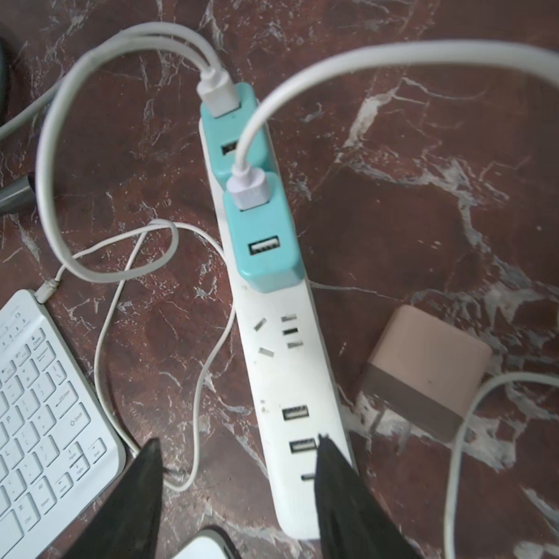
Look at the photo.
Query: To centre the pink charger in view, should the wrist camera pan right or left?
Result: right
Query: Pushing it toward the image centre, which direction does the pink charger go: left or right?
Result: left
